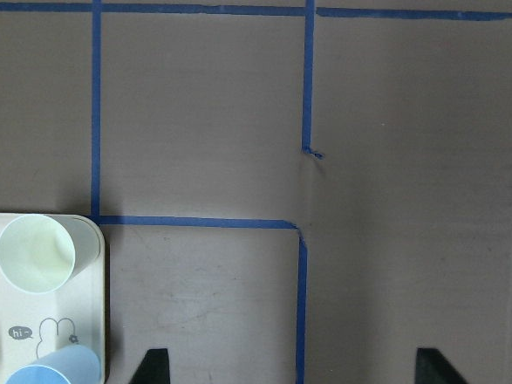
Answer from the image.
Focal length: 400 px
Query: Is the tray at 27,326 positioned less than 30 cm from the arm's fingertips? Reply YES or NO.
Result: NO.
